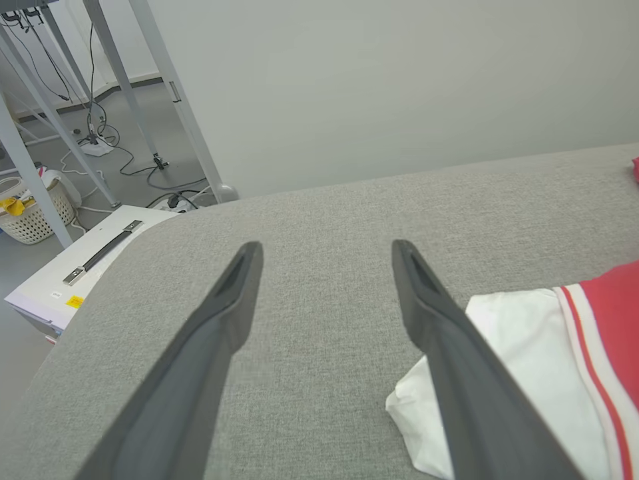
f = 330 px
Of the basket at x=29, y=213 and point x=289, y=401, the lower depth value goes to point x=289, y=401.
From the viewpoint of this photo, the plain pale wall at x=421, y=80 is 47.5 cm away.
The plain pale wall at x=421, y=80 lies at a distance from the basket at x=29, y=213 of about 111.2 cm.
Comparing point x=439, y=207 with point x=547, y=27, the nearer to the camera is point x=439, y=207.
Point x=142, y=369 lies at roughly 22.4 cm from the camera.
